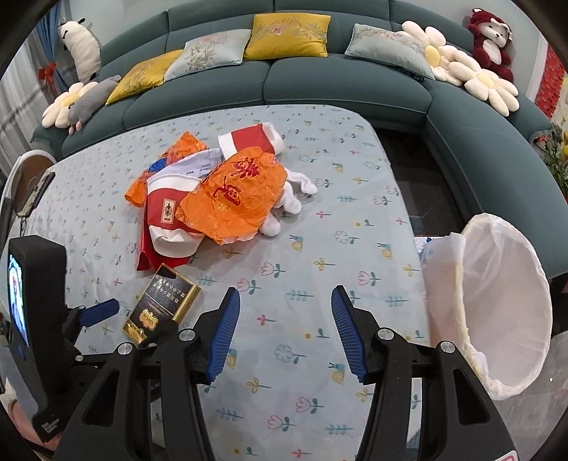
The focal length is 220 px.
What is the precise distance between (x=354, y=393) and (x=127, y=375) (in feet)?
0.58

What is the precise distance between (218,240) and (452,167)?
75.3 cm

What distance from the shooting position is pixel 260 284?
21.1 centimetres

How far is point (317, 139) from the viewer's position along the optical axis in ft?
1.08

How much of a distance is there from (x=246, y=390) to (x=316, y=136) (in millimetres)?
360

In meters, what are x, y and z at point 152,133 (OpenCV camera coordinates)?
(-0.313, -0.247, 0.405)

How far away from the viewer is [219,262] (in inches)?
8.85

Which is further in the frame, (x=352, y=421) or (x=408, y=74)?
(x=408, y=74)

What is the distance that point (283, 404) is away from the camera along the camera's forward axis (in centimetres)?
15.0

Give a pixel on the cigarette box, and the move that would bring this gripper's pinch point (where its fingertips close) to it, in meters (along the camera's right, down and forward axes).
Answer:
[161, 301], offset (-0.126, 0.027, 0.061)

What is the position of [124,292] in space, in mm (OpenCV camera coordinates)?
(-195, 64, 208)

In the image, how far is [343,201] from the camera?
0.26 meters

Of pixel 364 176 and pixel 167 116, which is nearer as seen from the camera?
pixel 364 176

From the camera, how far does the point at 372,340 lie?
7.6 centimetres

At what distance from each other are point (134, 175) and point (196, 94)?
0.59 m

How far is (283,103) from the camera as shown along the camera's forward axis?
0.71 metres

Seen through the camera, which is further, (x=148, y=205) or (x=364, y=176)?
(x=364, y=176)

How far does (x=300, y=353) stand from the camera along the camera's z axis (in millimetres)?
175

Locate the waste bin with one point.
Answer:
(507, 308)
